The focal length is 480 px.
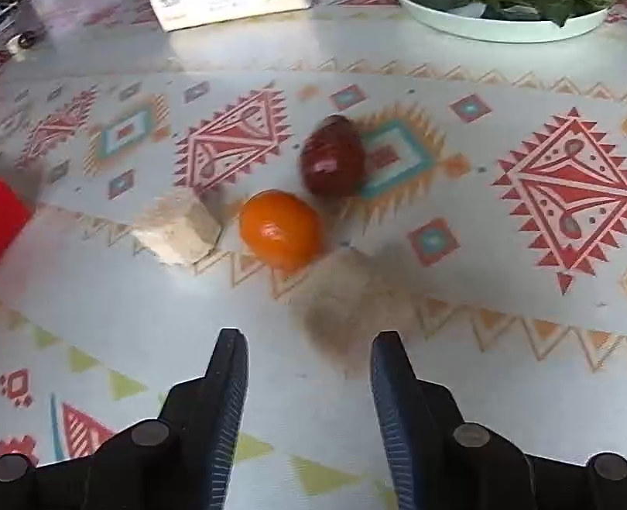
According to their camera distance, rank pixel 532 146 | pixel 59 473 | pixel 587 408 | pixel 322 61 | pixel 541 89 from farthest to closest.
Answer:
pixel 322 61
pixel 541 89
pixel 532 146
pixel 587 408
pixel 59 473

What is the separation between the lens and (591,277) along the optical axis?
16.3cm

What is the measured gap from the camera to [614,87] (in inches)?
8.61

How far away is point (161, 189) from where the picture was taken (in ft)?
0.837

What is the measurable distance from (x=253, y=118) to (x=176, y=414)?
0.719ft

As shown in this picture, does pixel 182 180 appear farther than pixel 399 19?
No

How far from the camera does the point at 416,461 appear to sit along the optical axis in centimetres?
7.8

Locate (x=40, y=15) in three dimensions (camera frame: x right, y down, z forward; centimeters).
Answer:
(-45.7, -39.1, 62.4)

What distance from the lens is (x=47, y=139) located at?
13.20 inches

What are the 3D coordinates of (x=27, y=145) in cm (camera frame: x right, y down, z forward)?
(-24.1, -8.8, 34.0)

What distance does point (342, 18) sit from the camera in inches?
12.84

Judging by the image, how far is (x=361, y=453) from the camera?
15.0 cm

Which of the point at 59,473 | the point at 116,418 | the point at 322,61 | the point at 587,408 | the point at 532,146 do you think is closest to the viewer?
the point at 59,473

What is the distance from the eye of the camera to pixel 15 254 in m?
0.258

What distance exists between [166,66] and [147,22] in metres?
0.131

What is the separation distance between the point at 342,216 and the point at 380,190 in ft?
0.073

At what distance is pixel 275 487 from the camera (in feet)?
0.488

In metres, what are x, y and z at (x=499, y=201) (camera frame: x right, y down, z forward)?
(0.081, -0.023, 0.196)

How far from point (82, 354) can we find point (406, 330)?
0.146 meters

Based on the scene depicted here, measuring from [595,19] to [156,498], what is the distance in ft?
1.070

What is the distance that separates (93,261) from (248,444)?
13.6 centimetres

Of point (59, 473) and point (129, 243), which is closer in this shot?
point (59, 473)

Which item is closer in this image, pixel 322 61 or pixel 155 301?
pixel 155 301
